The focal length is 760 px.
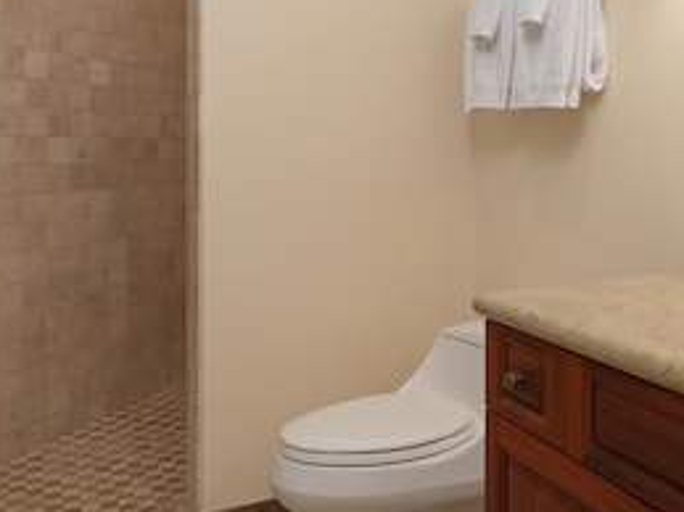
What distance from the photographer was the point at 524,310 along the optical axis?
1.09 meters

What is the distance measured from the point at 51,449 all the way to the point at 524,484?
2227 millimetres

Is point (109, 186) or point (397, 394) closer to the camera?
point (397, 394)

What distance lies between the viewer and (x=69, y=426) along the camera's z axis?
123 inches

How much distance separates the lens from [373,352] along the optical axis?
90.5 inches

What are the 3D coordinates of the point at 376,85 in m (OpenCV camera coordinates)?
(0.11, -0.50, 2.18)

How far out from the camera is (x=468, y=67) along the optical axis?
1977mm

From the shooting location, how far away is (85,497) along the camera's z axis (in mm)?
2571

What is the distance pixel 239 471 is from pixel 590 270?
108cm

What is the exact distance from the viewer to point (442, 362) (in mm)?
1971

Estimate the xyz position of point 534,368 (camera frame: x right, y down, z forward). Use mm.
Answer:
(285, 161, 1101)

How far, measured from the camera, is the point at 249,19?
2.03m

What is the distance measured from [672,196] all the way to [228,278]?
1161 millimetres

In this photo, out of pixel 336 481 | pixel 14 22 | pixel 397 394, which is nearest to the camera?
pixel 336 481

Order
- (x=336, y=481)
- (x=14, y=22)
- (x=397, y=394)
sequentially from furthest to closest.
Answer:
(x=14, y=22) → (x=397, y=394) → (x=336, y=481)

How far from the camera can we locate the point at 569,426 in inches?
40.6

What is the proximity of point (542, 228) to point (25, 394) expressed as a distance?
6.28 ft

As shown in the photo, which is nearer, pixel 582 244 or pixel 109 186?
pixel 582 244

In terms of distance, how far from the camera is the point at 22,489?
2673mm

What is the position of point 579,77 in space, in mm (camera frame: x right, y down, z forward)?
(552, -412, 1655)

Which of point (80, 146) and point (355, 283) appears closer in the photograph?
point (355, 283)

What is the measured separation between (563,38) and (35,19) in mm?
1947

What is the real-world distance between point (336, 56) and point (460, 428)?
1.06 metres
